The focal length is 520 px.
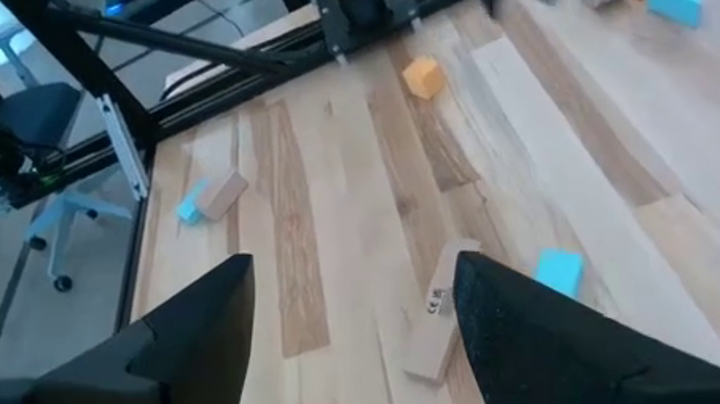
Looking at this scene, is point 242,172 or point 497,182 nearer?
point 497,182

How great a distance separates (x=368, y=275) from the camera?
479mm

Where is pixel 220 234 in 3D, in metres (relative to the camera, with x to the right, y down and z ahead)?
(-0.163, 0.038, 0.588)

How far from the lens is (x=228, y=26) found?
2.57m

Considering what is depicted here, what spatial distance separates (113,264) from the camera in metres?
1.99

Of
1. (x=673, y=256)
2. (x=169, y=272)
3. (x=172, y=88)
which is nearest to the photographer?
(x=673, y=256)

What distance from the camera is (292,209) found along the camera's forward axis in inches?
22.42

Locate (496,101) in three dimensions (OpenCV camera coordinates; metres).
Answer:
(0.141, -0.106, 0.552)

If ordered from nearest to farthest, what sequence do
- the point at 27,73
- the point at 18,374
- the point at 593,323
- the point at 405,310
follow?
the point at 593,323 < the point at 405,310 < the point at 18,374 < the point at 27,73

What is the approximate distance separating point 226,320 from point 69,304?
222.6cm

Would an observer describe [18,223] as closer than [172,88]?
No

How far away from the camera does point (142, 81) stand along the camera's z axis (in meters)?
2.93

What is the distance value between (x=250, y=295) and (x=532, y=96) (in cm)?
49.5

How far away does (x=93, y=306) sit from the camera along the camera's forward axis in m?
1.90

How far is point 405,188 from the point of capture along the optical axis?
52.6 centimetres

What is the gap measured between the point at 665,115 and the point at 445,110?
0.659 feet

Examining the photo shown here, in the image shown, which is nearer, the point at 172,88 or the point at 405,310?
the point at 405,310

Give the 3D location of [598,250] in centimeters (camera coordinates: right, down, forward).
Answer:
(18.2, 3.7, 41.7)

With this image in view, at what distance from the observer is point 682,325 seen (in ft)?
1.20

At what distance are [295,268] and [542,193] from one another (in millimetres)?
241

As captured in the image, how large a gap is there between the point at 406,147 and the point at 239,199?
20.9cm

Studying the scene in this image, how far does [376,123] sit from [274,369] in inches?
11.73

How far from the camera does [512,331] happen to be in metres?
0.08
